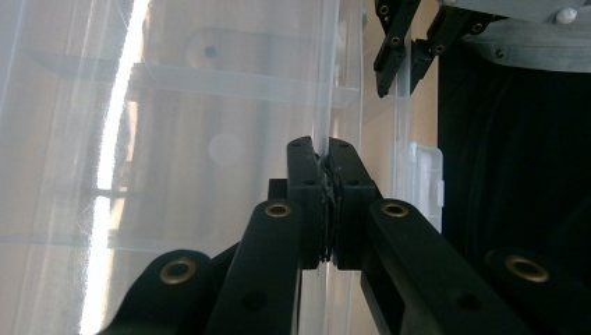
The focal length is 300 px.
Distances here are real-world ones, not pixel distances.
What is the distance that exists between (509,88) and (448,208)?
0.483ft

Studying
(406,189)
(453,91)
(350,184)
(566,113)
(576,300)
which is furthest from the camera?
(453,91)

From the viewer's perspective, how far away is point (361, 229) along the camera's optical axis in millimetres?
86

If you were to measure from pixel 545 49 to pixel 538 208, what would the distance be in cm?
16.9

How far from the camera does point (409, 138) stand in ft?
0.659

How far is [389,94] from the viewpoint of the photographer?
8.93 inches

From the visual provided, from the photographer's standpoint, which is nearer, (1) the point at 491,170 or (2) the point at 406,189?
(2) the point at 406,189

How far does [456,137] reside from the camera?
34.8 centimetres

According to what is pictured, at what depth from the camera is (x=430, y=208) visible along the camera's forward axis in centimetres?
23.0

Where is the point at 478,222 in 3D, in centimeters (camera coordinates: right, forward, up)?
(19.6, 31.9, -5.9)

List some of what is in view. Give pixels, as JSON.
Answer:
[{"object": "box", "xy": [325, 105]}]

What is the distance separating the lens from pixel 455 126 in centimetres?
35.6

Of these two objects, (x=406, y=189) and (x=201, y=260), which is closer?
(x=201, y=260)

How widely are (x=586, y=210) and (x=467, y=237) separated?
4.08 inches

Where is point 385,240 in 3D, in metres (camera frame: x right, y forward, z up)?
(0.020, 0.067, -0.016)

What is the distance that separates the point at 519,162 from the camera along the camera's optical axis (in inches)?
11.60

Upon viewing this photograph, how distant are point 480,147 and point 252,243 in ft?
1.097

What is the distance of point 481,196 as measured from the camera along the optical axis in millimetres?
317
